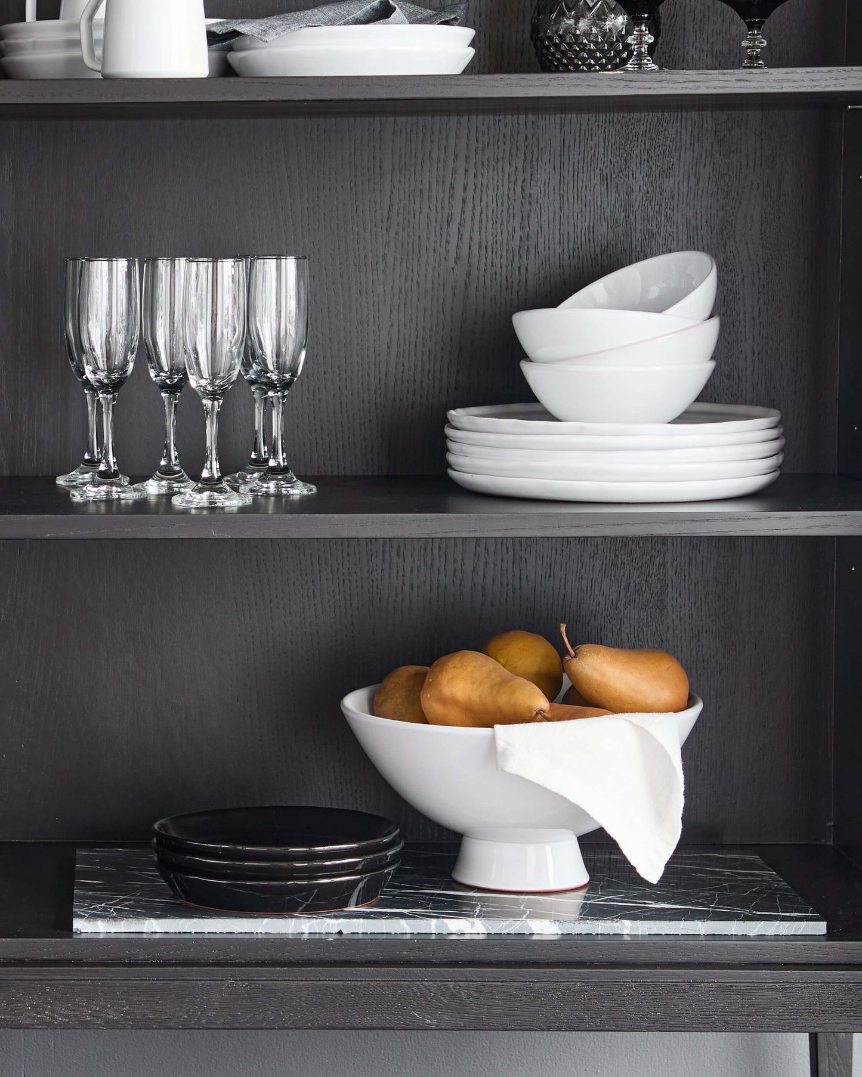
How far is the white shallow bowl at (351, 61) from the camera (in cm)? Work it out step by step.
Edge pixels: (228, 61), (470, 61)
Actual size ≈ 19.2 cm
Apparent size = 470 - 228 = 242 px
Focal length ≈ 2950 px
Depth = focal length * actual size / apparent size = 2950 * 19.2 / 242 = 234.0 cm
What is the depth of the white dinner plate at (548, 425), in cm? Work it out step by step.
Edge pixels: (447, 418), (781, 418)
Actual size ≈ 27.0 cm
Apparent size = 781 - 447 = 334 px
Depth = focal length * actual size / apparent size = 2950 * 27.0 / 334 = 238.5 cm
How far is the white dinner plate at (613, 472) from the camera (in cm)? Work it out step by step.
Edge pixels: (450, 465), (777, 468)
Actual size ≈ 26.0 cm
Apparent size = sqrt((777 - 450)^2 + (468 - 465)^2) = 327 px
Depth = focal length * actual size / apparent size = 2950 * 26.0 / 327 = 234.6 cm
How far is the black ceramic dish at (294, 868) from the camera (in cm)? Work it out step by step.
Edge pixels: (158, 863), (398, 858)
Actual size ≈ 19.2 cm
Apparent size = sqrt((398 - 158)^2 + (863 - 858)^2) = 240 px
Depth = focal length * actual size / apparent size = 2950 * 19.2 / 240 = 236.0 cm
